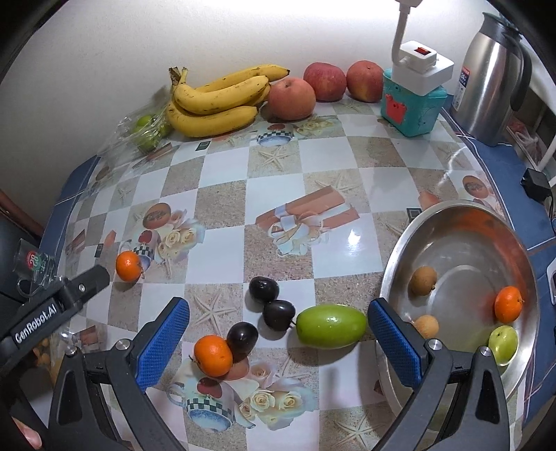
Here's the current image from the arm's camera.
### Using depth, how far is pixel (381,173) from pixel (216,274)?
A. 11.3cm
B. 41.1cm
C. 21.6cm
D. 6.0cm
C

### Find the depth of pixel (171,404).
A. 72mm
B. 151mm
B

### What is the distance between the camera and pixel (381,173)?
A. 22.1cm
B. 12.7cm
A

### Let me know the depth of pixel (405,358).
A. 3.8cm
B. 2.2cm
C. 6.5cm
C

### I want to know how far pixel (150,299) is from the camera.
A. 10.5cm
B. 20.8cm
B

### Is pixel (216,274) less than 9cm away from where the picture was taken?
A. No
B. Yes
A

